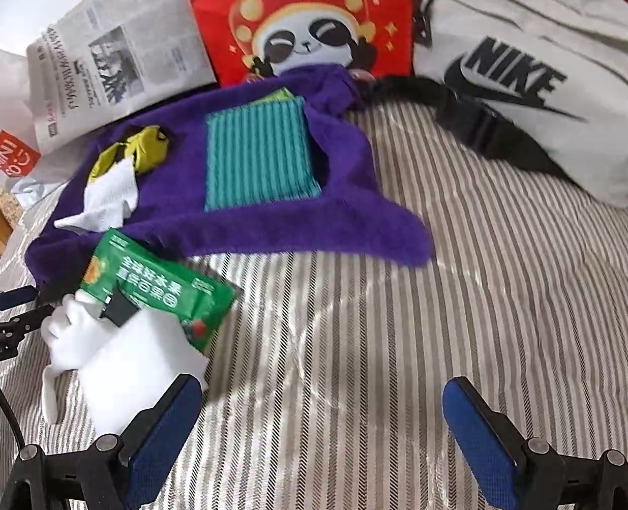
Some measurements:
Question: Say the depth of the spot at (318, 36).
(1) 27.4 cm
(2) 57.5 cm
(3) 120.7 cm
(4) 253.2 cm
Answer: (1)

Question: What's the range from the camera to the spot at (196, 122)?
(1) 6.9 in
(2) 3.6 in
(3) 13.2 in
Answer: (3)

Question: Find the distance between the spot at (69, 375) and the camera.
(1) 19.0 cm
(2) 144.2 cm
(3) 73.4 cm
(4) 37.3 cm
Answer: (1)

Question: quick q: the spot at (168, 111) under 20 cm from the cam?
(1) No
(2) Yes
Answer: (1)

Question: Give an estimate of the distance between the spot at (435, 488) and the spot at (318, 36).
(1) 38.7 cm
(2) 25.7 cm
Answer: (1)

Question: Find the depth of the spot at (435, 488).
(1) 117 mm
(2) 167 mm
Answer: (1)

